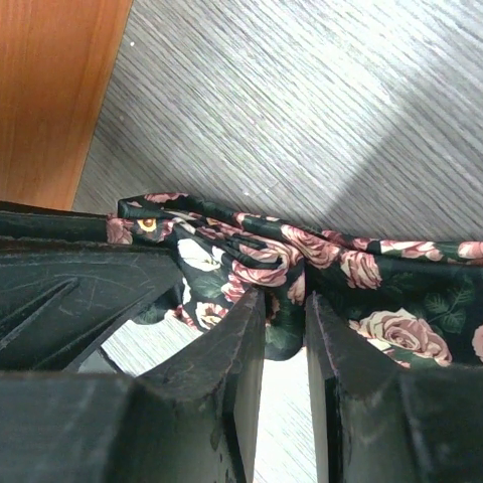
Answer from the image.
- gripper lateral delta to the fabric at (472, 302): 5cm right
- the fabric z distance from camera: 11cm
